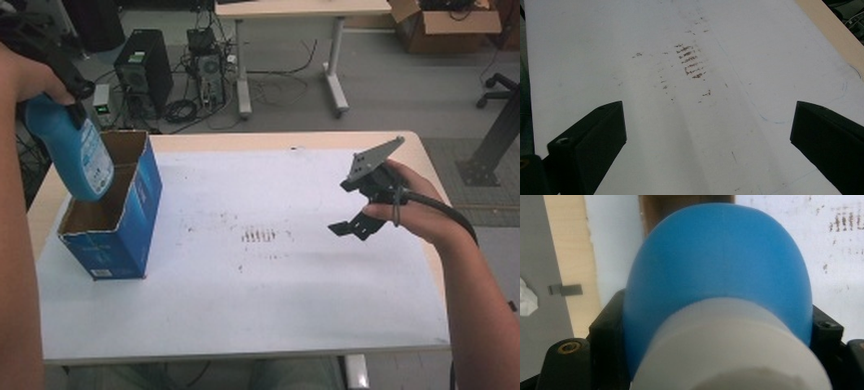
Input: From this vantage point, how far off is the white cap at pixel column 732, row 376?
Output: The depth of the white cap at pixel column 732, row 376 is 55 mm.
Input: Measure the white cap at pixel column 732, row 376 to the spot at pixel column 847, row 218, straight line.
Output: The direct distance between the white cap at pixel column 732, row 376 and the spot at pixel column 847, row 218 works out to 457 mm.
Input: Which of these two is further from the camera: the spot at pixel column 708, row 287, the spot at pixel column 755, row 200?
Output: Depth comparison of the spot at pixel column 708, row 287 and the spot at pixel column 755, row 200: the farther is the spot at pixel column 755, row 200.
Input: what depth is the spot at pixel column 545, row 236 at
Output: The distance from the camera to the spot at pixel column 545, row 236 is 1066 mm.
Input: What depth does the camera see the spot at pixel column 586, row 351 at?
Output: The range from the camera to the spot at pixel column 586, row 351 is 81 mm.
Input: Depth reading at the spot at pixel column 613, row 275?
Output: Relative to the camera, the spot at pixel column 613, row 275 sits at a depth of 439 mm.
